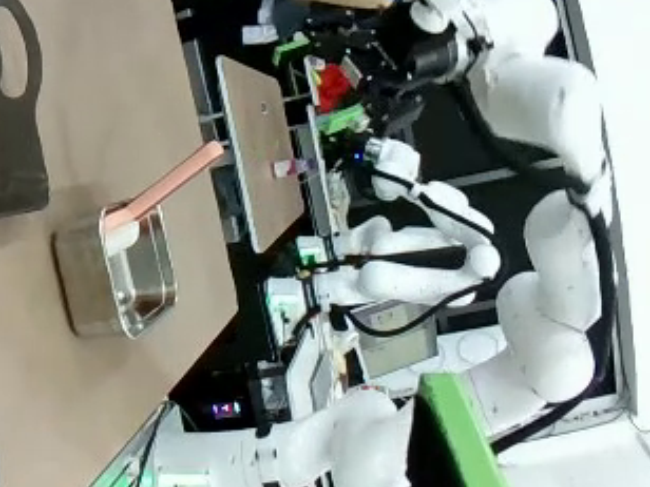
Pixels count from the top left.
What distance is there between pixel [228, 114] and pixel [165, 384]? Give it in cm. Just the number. 145.0
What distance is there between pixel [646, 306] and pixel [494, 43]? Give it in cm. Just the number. 437.3
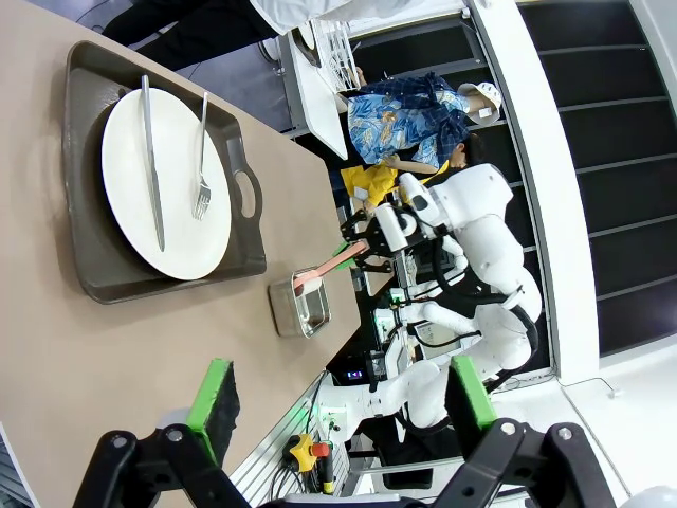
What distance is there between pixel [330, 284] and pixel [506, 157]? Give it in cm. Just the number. 408.2
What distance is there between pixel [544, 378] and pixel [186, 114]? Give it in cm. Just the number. 529.9
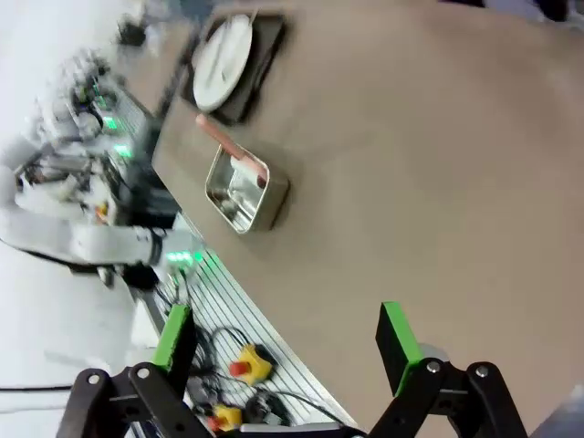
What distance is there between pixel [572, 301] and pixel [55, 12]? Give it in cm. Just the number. 404.0
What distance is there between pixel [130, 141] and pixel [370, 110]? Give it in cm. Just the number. 191.5
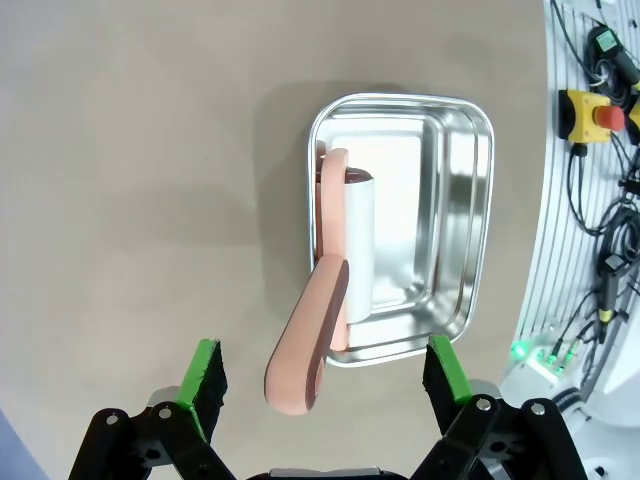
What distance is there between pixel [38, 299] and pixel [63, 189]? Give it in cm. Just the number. 10.0
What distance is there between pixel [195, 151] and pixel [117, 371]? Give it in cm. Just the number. 20.3
